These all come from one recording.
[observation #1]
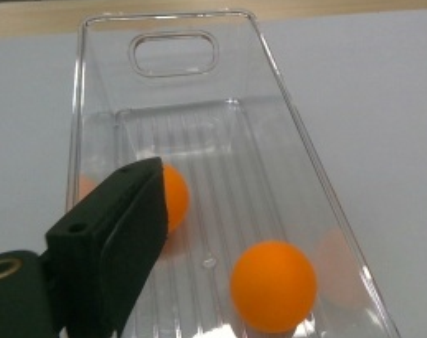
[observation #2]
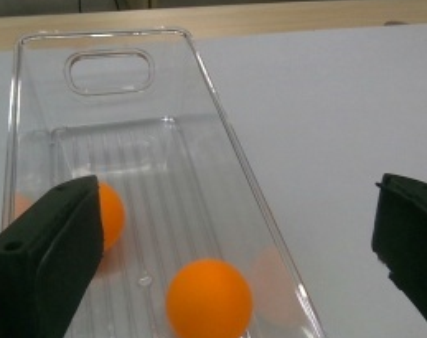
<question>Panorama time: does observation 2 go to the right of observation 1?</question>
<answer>Yes.</answer>
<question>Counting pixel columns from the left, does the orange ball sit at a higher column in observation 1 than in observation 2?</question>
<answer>Yes.</answer>
